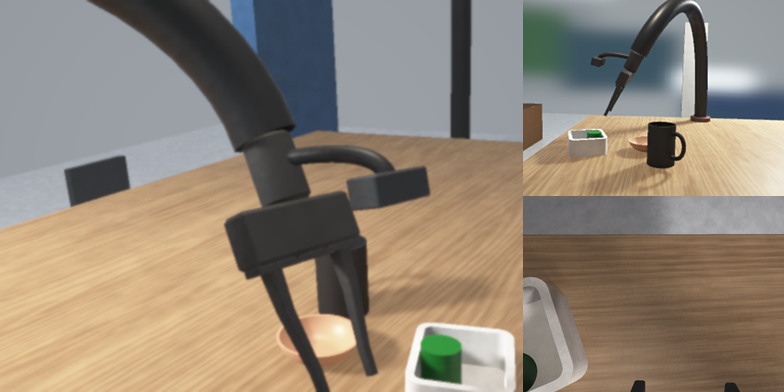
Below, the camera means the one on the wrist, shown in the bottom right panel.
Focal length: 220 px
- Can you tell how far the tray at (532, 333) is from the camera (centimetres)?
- around 21.6 cm
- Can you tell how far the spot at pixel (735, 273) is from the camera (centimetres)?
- around 24.0 cm
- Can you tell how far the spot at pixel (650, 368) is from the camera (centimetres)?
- around 21.4 cm
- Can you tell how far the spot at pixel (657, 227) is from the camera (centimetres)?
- around 98.2 cm
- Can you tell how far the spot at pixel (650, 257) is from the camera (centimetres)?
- around 24.1 cm
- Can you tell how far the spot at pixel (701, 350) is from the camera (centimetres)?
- around 22.0 cm
